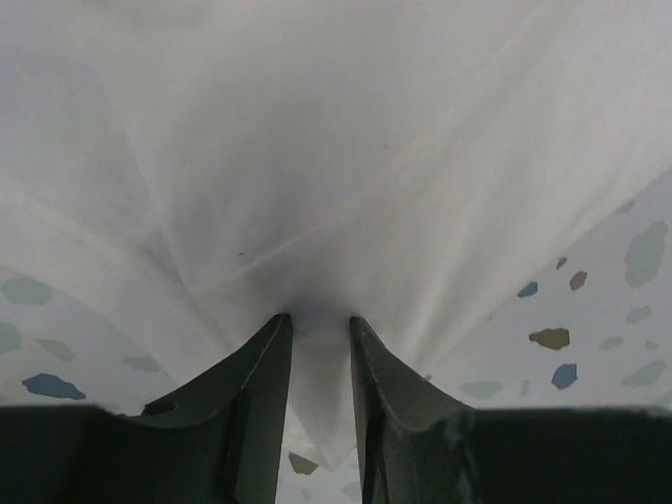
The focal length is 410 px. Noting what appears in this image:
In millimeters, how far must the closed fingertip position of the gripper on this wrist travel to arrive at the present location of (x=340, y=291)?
14

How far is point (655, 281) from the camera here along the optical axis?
159mm

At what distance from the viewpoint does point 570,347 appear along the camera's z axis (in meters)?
0.172

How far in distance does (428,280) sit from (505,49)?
7.5 centimetres

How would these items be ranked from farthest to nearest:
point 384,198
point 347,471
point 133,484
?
point 347,471 > point 384,198 > point 133,484

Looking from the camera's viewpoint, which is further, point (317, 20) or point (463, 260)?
point (463, 260)

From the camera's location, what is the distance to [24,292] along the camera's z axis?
136 mm

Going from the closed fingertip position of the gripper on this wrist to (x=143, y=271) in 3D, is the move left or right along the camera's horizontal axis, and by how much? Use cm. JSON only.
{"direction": "left", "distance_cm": 5.8}

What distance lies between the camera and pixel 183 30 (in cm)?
10.3

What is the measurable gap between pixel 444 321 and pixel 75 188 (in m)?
0.132

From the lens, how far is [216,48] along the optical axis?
0.106 meters

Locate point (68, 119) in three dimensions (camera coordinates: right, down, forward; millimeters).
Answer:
(-75, -37, 110)

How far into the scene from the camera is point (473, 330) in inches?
6.38

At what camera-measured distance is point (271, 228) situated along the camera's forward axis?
132mm

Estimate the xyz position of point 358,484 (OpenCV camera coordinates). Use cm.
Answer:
(0.8, 11.6, 20.6)

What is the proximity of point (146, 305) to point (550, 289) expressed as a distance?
0.489 feet

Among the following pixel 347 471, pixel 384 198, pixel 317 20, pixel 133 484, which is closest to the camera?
pixel 133 484

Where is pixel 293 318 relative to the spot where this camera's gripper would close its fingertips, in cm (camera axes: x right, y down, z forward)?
(-1.0, -0.1, 0.1)

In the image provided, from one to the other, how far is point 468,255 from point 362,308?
0.137ft

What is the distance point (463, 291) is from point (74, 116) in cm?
13.4

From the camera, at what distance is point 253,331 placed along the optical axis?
0.492ft

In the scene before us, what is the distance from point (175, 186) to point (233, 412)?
0.078m

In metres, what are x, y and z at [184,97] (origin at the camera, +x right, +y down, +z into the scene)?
(-0.043, -0.043, 0.111)

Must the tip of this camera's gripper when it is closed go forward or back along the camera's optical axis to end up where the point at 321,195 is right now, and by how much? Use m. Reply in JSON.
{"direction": "back", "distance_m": 0.020}

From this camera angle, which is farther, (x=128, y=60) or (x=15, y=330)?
(x=15, y=330)

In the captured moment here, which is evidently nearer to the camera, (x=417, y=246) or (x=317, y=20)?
(x=317, y=20)

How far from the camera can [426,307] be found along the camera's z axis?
5.94 inches
